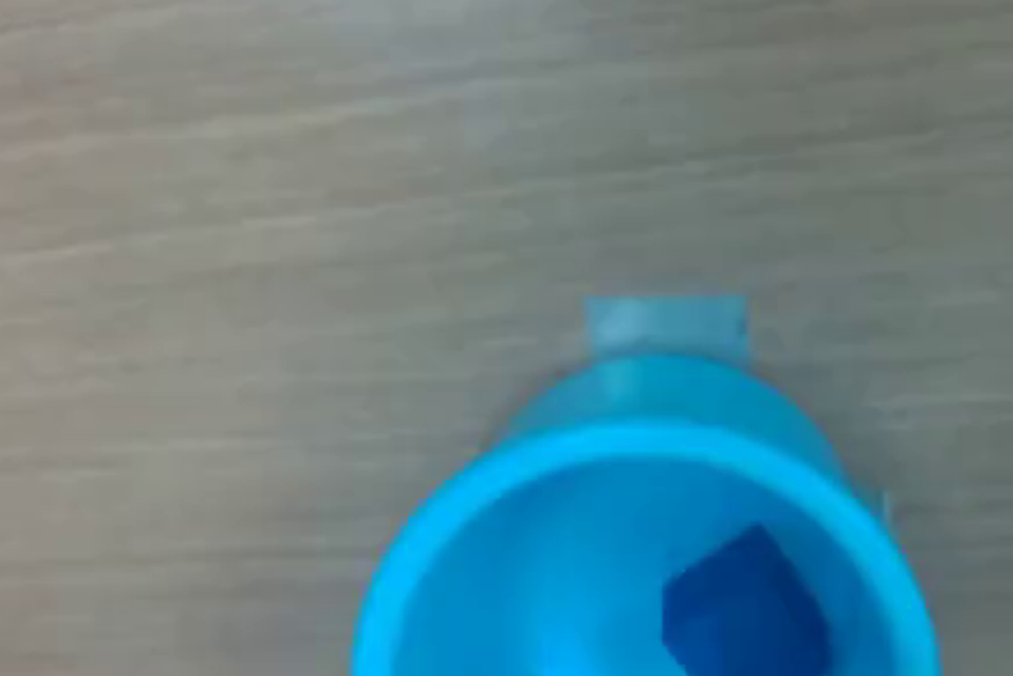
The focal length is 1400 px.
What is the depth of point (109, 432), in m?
0.306
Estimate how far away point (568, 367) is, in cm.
29.9
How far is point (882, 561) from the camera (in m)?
0.226
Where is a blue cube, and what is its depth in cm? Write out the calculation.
Position in the image: (744, 628)
Opposite edges: (683, 669), (803, 591)
Span in the image = √((803 - 683)² + (669 - 591)²) = 143 px
True span ≈ 3.0 cm
Depth = focal length × true span / span in the image = 1400 × 3.0 / 143 = 29.4 cm
